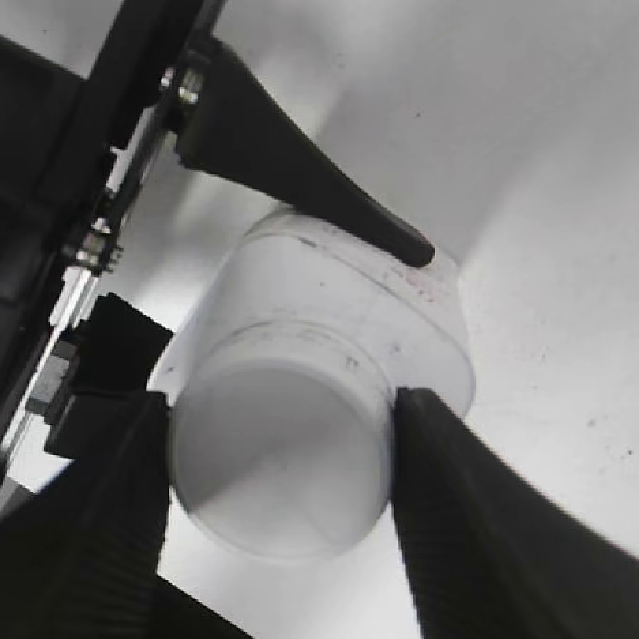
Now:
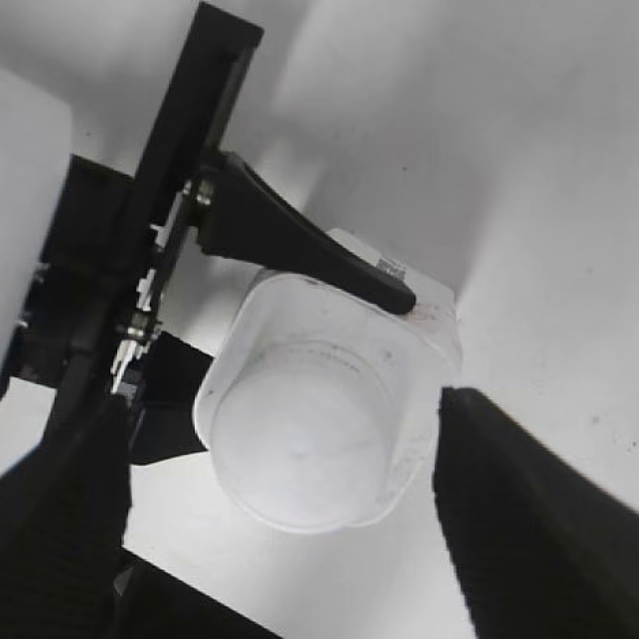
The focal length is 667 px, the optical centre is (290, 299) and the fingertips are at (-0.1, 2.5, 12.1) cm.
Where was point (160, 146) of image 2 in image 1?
[127, 36]
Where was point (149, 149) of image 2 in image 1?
[112, 38]
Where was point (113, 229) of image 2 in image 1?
[56, 145]
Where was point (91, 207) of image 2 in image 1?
[28, 114]
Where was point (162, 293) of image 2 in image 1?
[124, 218]
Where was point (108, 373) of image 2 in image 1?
[44, 325]
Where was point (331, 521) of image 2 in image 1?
[308, 554]
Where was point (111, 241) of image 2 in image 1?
[50, 162]
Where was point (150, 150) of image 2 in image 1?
[113, 40]
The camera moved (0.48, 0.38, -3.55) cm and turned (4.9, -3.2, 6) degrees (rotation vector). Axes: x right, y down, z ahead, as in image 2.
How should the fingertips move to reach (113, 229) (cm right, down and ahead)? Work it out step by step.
In image 1: (56, 145)
Lens distortion: small
Corrected for the turn = (56, 145) rotated by (-4.9, 3.2, -6) degrees = (89, 229)
Disparity in x = 89 − 113 = -24 px
Pixels from centre = 89 − 290 = -201 px
Depth = (focal length × move right − pixels from centre × move ahead) ÷ disparity = (667 × 0.48 − (-201) × (-3.55)) ÷ (-24) = (320.16 − 713.55) ÷ (-24) = -393.39 ÷ (-24) = 16.4 cm
Right of the camera = (x − centre x) × depth ÷ focal length = (113 − 290) × 16.4 ÷ 667 = -4.4 cm
Down from the camera = (y − centre y) × depth ÷ focal length = (229 − 299) × 16.4 ÷ 667 = -1.7 cm
Offset = (right, down, depth) − fingertips = (-4.4, -1.7, 16.4) − (-0.1, 2.5, 12.1) = (-4.3, -4.2, 4.3) cm
Would closing now pinch that exact spot? no
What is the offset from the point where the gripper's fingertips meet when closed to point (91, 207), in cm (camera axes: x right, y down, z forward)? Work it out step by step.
In image 1: (28, 114)
Lens distortion: small
Corrected for the turn = (28, 114) rotated by (-4.9, 3.2, -6) degrees = (60, 202)
Disparity in x = 60 − 91 = -31 px
Pixels from centre = 60 − 290 = -230 px
Depth = (focal length × move right − pixels from centre × move ahead) ÷ disparity = (667 × 0.48 − (-230) × (-3.55)) ÷ (-31) = (320.16 − 816.5) ÷ (-31) = -496.34 ÷ (-31) = 16.0 cm
Right of the camera = (x − centre x) × depth ÷ focal length = (91 − 290) × 16.0 ÷ 667 = -4.8 cm
Down from the camera = (y − centre y) × depth ÷ focal length = (207 − 299) × 16.0 ÷ 667 = -2.2 cm
Offset = (right, down, depth) − fingertips = (-4.8, -2.2, 16.0) − (-0.1, 2.5, 12.1) = (-4.7, -4.7, 3.9) cm
Would closing now pinch that exact spot? no
